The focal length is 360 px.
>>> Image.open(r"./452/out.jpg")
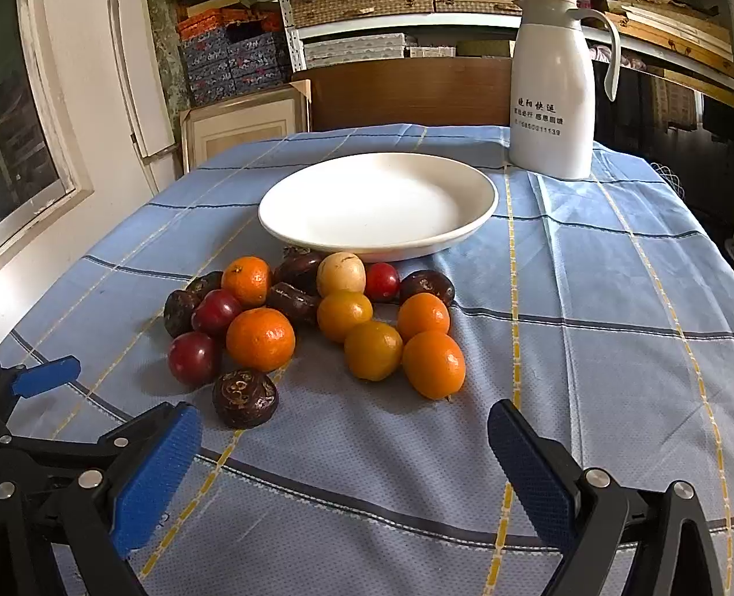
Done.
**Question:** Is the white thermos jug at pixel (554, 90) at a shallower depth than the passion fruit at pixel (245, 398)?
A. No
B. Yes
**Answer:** A

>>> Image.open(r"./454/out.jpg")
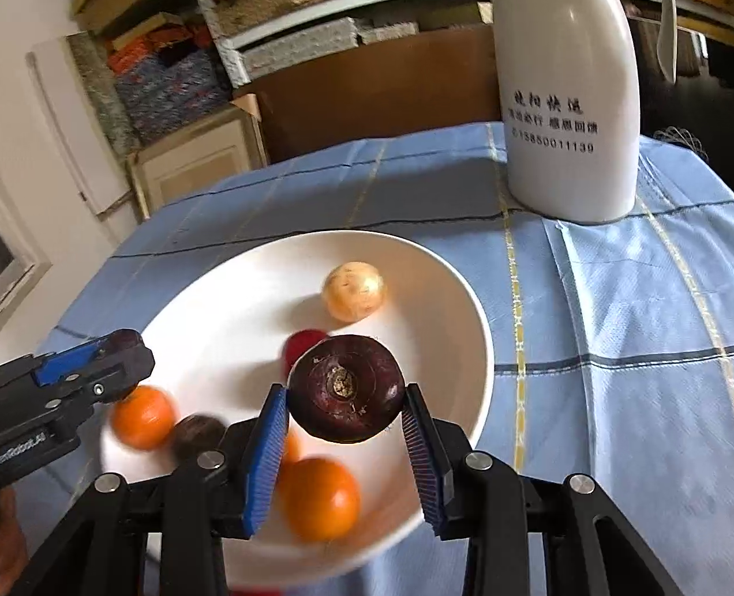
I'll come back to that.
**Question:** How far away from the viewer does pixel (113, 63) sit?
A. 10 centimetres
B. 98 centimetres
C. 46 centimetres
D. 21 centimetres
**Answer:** B

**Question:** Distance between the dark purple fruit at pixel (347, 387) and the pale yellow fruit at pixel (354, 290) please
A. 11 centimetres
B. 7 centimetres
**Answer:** A

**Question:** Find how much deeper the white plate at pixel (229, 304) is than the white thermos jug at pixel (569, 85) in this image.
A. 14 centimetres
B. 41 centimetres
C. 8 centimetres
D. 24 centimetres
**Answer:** C

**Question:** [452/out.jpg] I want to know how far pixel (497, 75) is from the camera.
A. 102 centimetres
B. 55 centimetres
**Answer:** A

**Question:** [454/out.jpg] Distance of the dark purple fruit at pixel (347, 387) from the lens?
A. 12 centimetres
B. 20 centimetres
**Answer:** A

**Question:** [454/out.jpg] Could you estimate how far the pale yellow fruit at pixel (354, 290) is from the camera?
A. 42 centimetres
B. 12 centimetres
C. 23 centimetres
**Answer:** C

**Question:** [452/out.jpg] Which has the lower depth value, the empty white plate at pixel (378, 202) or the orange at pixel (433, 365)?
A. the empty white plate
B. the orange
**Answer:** B

